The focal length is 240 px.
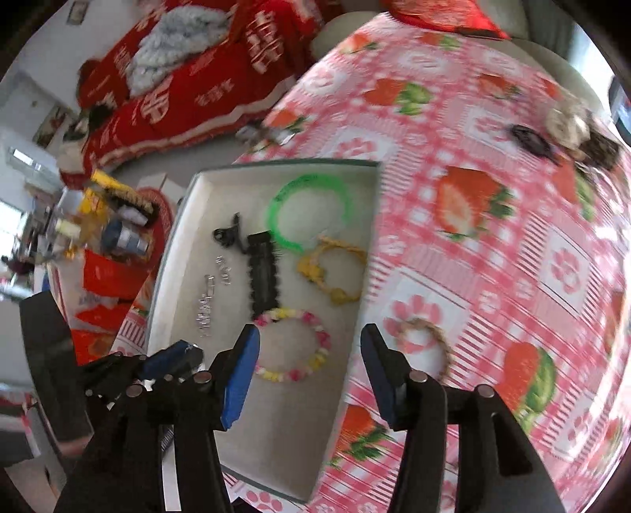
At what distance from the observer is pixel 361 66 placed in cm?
27.0

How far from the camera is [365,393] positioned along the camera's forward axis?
0.172 metres

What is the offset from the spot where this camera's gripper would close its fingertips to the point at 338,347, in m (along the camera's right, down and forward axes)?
(0.022, 0.024, 0.054)

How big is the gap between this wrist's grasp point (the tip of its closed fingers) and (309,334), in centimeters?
6.5

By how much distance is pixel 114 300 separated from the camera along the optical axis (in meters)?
0.395

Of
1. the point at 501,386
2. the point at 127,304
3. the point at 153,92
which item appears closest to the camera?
the point at 501,386

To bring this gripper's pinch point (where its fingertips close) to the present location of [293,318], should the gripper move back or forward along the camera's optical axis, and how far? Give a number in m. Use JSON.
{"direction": "forward", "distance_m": 0.070}

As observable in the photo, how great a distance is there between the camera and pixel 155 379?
0.157 metres

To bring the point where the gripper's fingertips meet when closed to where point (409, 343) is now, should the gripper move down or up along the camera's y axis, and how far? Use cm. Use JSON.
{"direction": "down", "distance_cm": 2.0}

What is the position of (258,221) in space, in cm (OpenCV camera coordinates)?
(-5.1, -4.8, 23.5)

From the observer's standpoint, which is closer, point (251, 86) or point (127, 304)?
point (127, 304)

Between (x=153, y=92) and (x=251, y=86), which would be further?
(x=153, y=92)

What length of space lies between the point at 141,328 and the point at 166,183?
99.7 centimetres

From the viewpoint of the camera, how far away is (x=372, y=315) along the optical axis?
186mm

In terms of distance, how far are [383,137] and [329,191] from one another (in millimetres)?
91

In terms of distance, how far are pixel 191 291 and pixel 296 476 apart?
217mm

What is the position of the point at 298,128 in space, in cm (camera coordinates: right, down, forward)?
(-1.4, -17.8, 26.9)

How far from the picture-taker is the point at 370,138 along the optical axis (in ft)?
0.749

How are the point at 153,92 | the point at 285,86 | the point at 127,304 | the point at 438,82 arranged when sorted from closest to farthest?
1. the point at 438,82
2. the point at 127,304
3. the point at 285,86
4. the point at 153,92

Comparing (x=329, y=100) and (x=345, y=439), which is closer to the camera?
(x=345, y=439)

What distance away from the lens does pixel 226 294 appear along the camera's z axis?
0.227 metres

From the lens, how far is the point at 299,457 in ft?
0.546

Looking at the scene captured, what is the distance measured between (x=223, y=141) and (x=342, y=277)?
4.055 ft

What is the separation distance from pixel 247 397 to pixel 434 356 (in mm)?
164

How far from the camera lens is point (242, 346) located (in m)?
0.098

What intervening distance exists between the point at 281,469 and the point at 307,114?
40.1 centimetres

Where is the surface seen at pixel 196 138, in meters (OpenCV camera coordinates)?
(-0.607, -0.703, 1.065)
